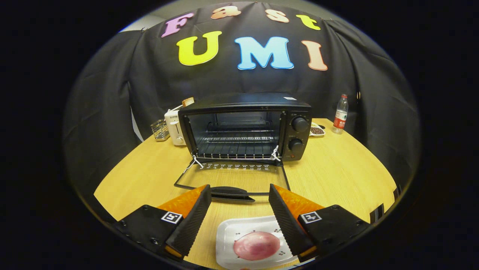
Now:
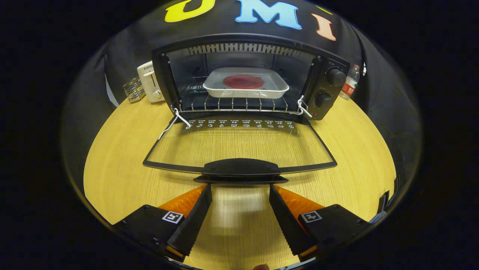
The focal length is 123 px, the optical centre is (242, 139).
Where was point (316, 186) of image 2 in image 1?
hidden
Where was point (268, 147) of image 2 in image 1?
[252, 180]
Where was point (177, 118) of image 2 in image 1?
[195, 161]
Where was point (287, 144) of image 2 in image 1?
[265, 179]
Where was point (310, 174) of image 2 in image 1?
hidden
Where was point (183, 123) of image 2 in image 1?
[198, 164]
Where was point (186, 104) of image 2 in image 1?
[201, 151]
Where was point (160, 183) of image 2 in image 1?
hidden
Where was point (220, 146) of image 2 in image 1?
[222, 179]
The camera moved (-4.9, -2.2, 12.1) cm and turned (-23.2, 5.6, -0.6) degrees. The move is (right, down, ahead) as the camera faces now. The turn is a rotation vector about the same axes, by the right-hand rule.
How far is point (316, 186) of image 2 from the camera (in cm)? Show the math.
In image 1: hidden, so can't triangulate
Depth ≈ 15.8 cm
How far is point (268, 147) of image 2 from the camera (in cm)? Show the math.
In image 1: (252, 180)
Lens distortion: too large to triangulate
Depth ≈ 19.6 cm
